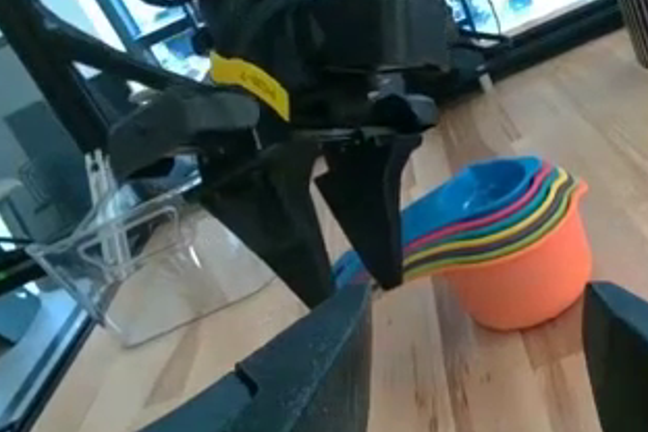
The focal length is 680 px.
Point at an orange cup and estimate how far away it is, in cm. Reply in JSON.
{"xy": [518, 289], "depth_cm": 34.5}
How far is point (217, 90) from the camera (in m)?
0.25
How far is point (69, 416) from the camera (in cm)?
48.5
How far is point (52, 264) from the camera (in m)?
0.51
